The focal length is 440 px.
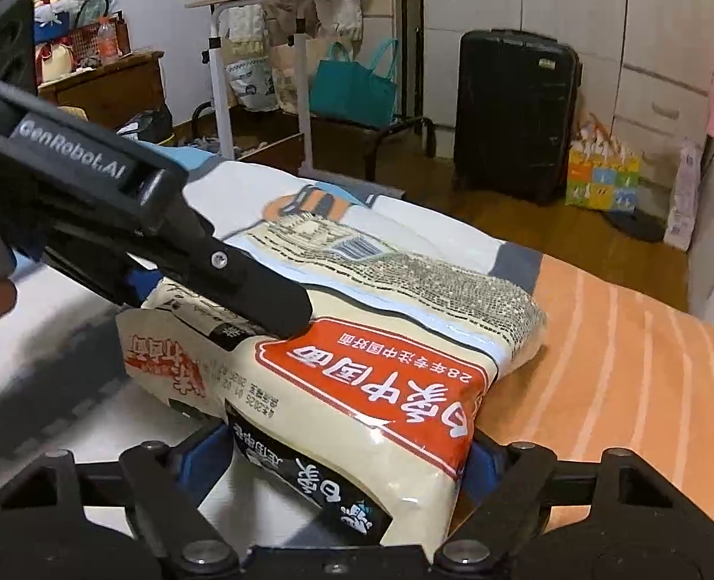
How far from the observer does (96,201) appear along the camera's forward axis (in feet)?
0.277

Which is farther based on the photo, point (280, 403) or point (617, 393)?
point (617, 393)

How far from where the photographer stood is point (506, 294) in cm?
16.9

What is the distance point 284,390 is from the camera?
0.118 meters

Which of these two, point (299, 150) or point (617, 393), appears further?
point (299, 150)

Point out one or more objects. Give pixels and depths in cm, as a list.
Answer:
- red label (376, 388): 11.8 cm
- sheet (637, 388): 18.0 cm
- black suitcase (516, 110): 120.6 cm

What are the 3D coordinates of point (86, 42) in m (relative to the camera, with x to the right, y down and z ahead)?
(-0.972, -0.941, 1.216)

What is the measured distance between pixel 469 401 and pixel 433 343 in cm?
2.3

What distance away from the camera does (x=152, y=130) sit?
119.4 centimetres

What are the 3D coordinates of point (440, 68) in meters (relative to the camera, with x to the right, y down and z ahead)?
(0.307, -0.802, 1.441)

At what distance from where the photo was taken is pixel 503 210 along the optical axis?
1308mm

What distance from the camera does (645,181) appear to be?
126.1cm

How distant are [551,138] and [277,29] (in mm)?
1004

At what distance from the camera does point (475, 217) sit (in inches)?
49.99

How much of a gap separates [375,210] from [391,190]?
36.96 inches

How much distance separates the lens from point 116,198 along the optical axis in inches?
3.34

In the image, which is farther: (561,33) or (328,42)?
(328,42)

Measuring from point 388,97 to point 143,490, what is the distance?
1599mm
